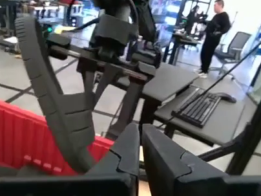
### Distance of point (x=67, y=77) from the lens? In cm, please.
341.0 centimetres

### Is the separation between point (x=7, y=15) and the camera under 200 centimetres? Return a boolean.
false

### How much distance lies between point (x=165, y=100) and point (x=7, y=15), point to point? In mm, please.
4202 millimetres

